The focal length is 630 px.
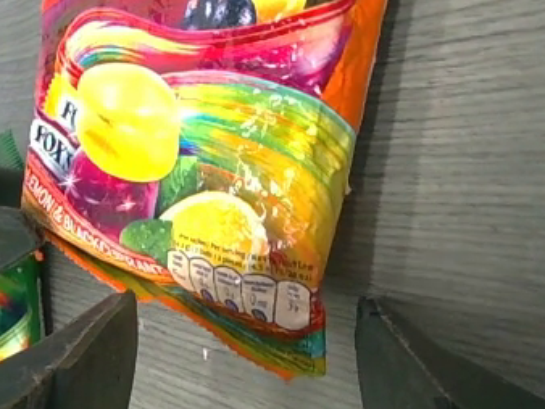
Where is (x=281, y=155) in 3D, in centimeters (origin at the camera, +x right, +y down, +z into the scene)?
(0.2, -1.0, 13.8)

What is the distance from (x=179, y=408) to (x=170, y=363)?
0.049 feet

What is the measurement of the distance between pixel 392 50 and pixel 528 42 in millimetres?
33

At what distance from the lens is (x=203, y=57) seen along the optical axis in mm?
146

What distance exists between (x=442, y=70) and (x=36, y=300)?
0.191 metres

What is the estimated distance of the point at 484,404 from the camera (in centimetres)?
8.3

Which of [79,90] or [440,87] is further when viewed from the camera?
[79,90]

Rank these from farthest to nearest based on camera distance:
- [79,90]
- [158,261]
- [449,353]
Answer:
[79,90]
[158,261]
[449,353]

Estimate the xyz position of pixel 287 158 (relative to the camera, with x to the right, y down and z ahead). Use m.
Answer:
(0.003, -0.010, 0.137)

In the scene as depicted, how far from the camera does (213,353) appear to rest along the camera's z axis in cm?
19.0

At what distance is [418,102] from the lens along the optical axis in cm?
14.8

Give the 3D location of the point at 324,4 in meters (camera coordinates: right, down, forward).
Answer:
(0.011, -0.041, 0.134)

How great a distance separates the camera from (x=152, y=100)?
15.8 cm

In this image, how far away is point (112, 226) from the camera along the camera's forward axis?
17.1 cm

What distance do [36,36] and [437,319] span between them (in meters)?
0.229

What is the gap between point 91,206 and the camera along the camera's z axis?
17.9 cm

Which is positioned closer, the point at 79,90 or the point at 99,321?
the point at 99,321

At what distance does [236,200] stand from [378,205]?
0.035 metres

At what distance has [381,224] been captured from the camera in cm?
15.2

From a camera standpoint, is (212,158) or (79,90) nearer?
(212,158)

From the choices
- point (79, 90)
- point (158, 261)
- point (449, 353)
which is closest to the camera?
point (449, 353)

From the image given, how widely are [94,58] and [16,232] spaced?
0.186ft

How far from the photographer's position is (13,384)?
0.088 metres
